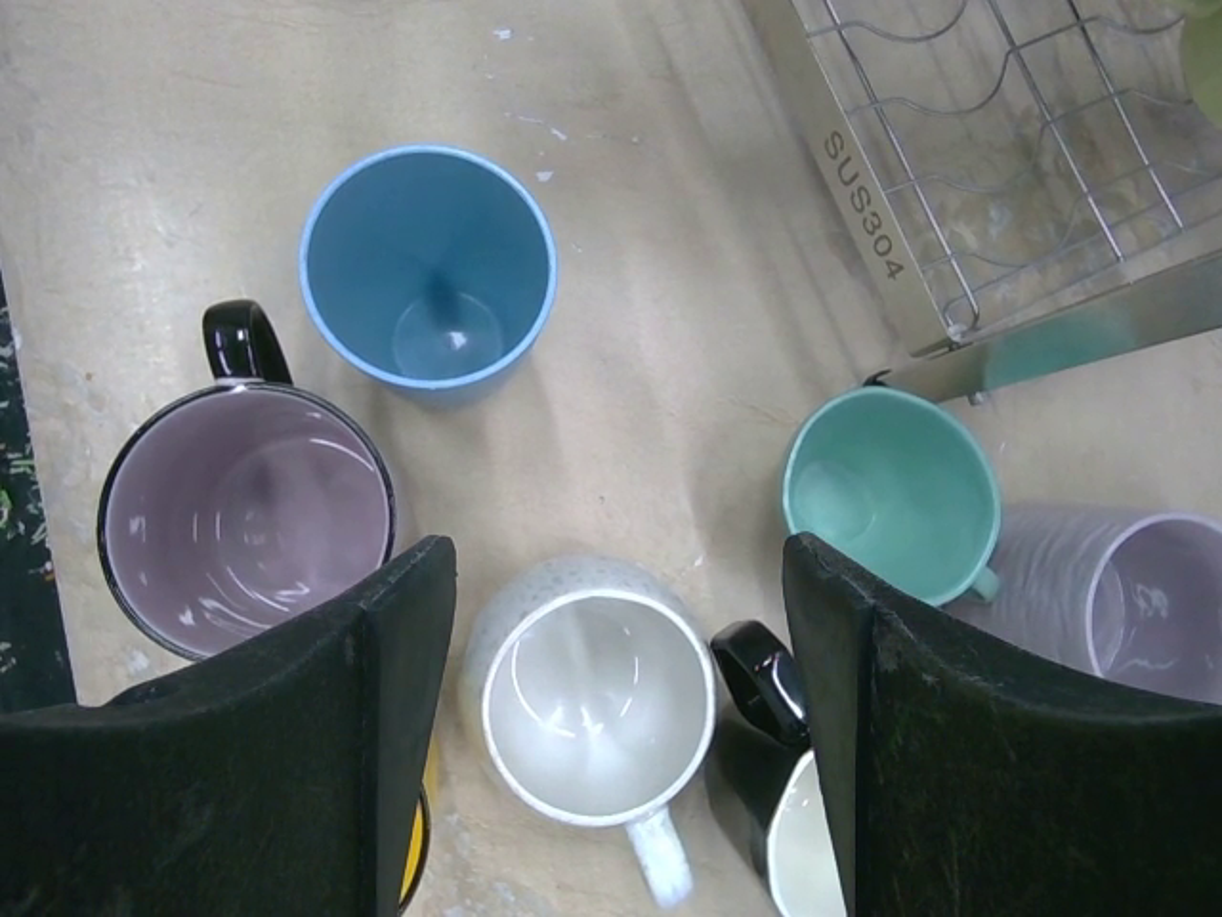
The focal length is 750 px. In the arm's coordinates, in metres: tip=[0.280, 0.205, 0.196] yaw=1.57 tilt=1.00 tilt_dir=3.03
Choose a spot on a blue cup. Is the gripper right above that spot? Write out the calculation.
Blue cup: pixel (426, 243)
Going straight down, the gripper lands at: (549, 545)
Error right in the picture ≈ -0.051 m
Error up in the picture ≈ 0.118 m
Picture right, in the arm's axes = (cos(yaw), sin(yaw)) = (cos(1.57), sin(1.57)) = (0.001, 1.000)
Picture up, in the arm's axes = (-sin(yaw), cos(yaw)) = (-1.000, 0.001)
Move = error right · picture right + error up · picture up = -0.051 · (0.001, 1.000) + 0.118 · (-1.000, 0.001) = (-0.118, -0.051) m
Target = tip + move = (0.280, 0.205) + (-0.118, -0.051) = (0.162, 0.154) m
Distance to move = √((-0.118)² + (-0.051)²) = 0.129 m
Lined up (within 0.02 m)? 0.129 ≥ 0.02, so no
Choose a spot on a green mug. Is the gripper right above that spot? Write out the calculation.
Green mug: pixel (888, 478)
Going straight down, the gripper lands at: (549, 545)
Error right in the picture ≈ 0.154 m
Error up in the picture ≈ 0.029 m
Picture right, in the arm's axes = (cos(yaw), sin(yaw)) = (cos(1.57), sin(1.57)) = (0.001, 1.000)
Picture up, in the arm's axes = (-sin(yaw), cos(yaw)) = (-1.000, 0.001)
Move = error right · picture right + error up · picture up = 0.154 · (0.001, 1.000) + 0.029 · (-1.000, 0.001) = (-0.029, 0.154) m
Target = tip + move = (0.280, 0.205) + (-0.029, 0.154) = (0.251, 0.359) m
Distance to move = √((-0.029)² + 0.154²) = 0.157 m
Lined up (within 0.02 m)? 0.157 ≥ 0.02, so no
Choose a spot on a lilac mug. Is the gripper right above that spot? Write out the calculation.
Lilac mug: pixel (249, 507)
Going straight down, the gripper lands at: (549, 545)
Error right in the picture ≈ -0.119 m
Error up in the picture ≈ 0.016 m
Picture right, in the arm's axes = (cos(yaw), sin(yaw)) = (cos(1.57), sin(1.57)) = (0.001, 1.000)
Picture up, in the arm's axes = (-sin(yaw), cos(yaw)) = (-1.000, 0.001)
Move = error right · picture right + error up · picture up = -0.119 · (0.001, 1.000) + 0.016 · (-1.000, 0.001) = (-0.016, -0.119) m
Target = tip + move = (0.280, 0.205) + (-0.016, -0.119) = (0.264, 0.086) m
Distance to move = √((-0.016)² + (-0.119)²) = 0.120 m
Lined up (within 0.02 m)? 0.120 ≥ 0.02, so no
